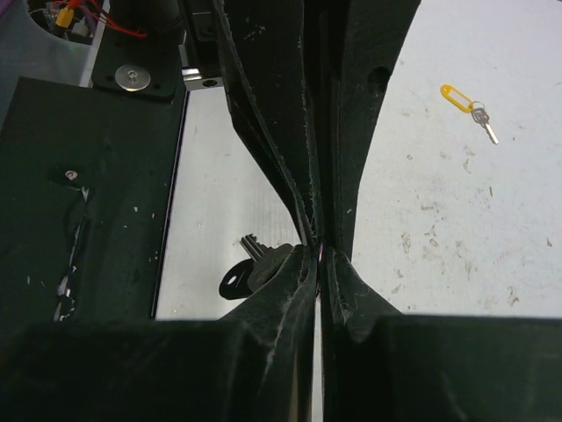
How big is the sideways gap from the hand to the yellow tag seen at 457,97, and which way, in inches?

Right 6.8 inches.

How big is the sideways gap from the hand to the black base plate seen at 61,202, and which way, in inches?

Left 8.2 inches.

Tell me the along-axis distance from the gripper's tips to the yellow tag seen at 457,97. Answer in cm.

Approximately 34.4 centimeters.

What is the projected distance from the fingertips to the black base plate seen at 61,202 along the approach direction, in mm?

Approximately 117 millimeters.

